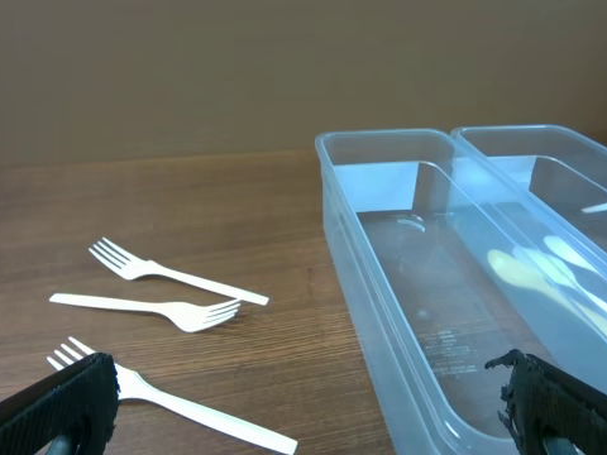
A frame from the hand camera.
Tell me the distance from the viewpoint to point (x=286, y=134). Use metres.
Roughly 0.599 metres.
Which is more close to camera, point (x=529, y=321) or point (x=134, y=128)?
Point (x=529, y=321).
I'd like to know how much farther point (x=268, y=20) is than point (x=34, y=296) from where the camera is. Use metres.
Roughly 0.159 metres.
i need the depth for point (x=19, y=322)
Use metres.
Roughly 0.326 metres.
